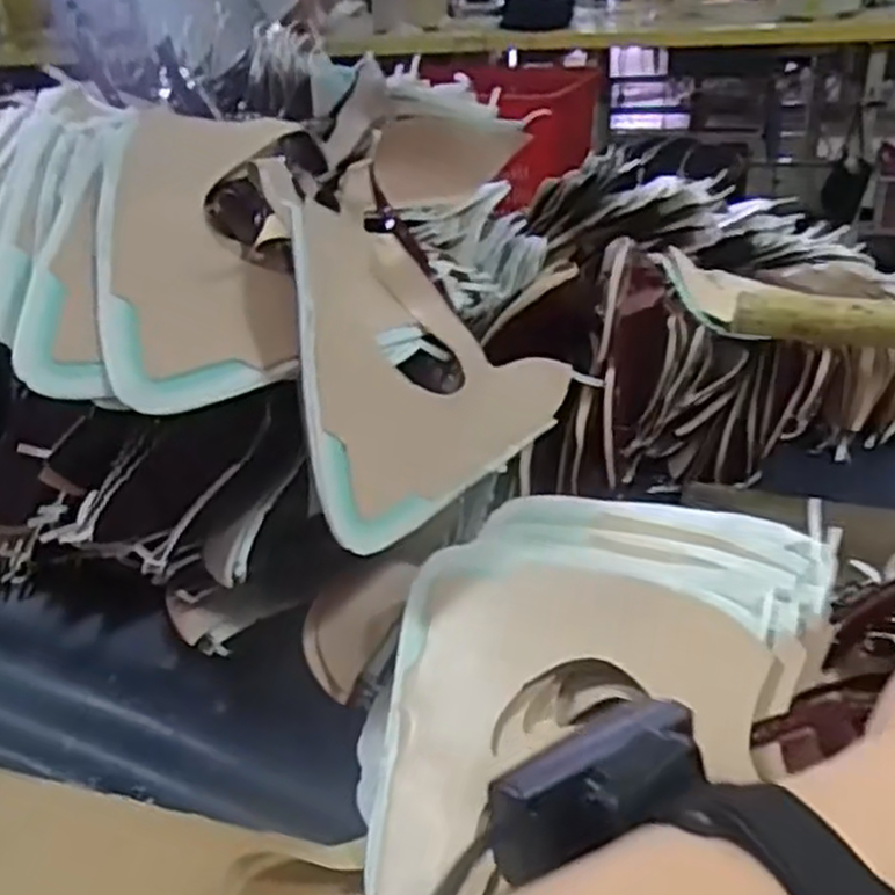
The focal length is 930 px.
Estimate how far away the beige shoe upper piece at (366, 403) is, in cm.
47.9
